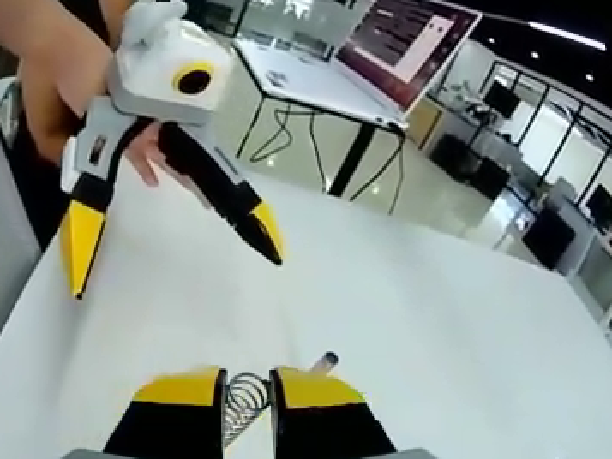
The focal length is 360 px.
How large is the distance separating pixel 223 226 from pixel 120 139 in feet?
0.741

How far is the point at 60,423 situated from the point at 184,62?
239 mm

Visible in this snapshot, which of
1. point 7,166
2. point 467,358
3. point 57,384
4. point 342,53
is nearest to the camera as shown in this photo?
point 57,384

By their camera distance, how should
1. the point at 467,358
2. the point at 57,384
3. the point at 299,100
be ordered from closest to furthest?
the point at 57,384
the point at 467,358
the point at 299,100

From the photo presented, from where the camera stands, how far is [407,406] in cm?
31.3

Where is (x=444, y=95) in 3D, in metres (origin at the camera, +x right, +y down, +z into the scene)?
(2.121, -1.933, 4.856)

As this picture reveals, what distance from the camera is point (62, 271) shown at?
25.6 centimetres

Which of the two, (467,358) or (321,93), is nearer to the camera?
(467,358)

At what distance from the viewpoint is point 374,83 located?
668 mm

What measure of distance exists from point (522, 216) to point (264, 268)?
4.910 m

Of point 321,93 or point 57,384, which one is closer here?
point 57,384

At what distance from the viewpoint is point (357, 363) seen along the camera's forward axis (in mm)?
333

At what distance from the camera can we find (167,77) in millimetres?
194

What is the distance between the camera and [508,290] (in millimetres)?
667

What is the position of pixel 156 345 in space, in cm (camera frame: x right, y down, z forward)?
(-11.1, 9.0, 25.1)

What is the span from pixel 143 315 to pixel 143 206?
159mm

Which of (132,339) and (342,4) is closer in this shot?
(132,339)

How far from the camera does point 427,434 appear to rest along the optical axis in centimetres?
29.3

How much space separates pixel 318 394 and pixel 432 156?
4992 mm

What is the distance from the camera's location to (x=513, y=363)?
46.1cm

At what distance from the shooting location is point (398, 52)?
0.643 m

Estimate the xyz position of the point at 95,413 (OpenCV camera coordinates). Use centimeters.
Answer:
(-12.9, 12.1, 18.2)

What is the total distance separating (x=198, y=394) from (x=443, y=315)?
45.2 centimetres
